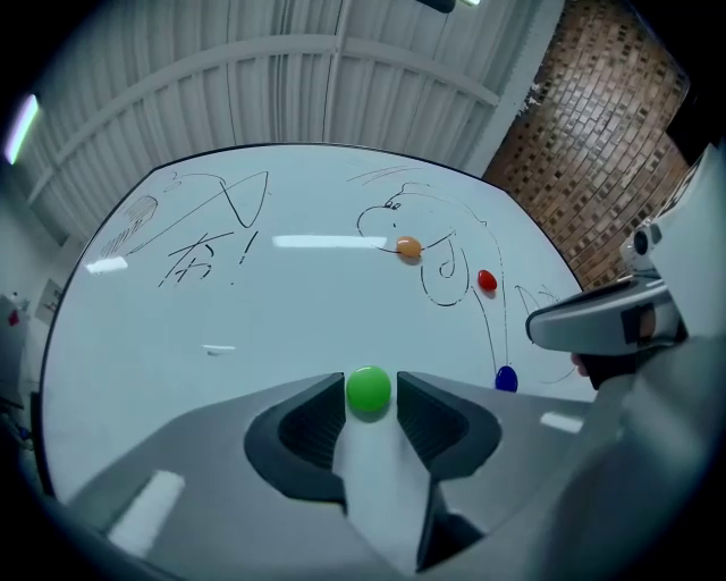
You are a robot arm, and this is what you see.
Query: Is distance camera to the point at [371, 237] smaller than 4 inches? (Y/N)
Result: N
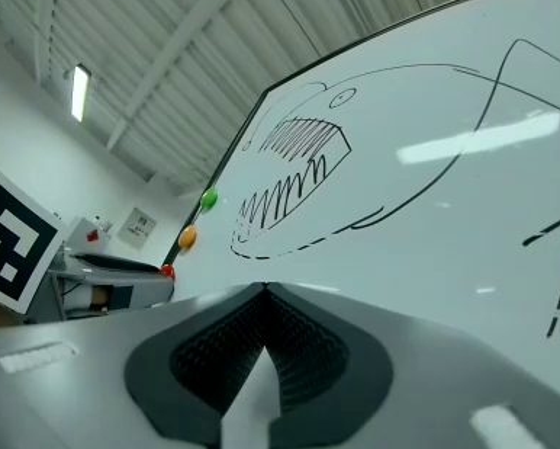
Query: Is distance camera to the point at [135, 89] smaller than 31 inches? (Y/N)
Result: N
